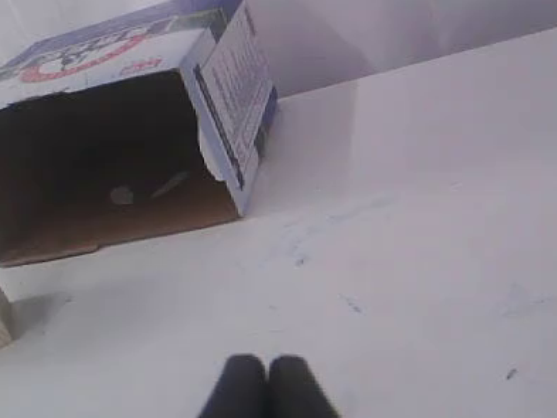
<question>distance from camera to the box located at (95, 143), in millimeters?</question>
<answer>About 742 millimeters from the camera.</answer>
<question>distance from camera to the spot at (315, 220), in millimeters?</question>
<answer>About 520 millimeters from the camera.</answer>
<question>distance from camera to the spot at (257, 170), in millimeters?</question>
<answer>About 615 millimeters from the camera.</answer>
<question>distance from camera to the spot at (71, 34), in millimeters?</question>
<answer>About 697 millimeters from the camera.</answer>
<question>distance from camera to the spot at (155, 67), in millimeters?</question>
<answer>About 498 millimeters from the camera.</answer>
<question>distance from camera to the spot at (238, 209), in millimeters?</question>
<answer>About 552 millimeters from the camera.</answer>
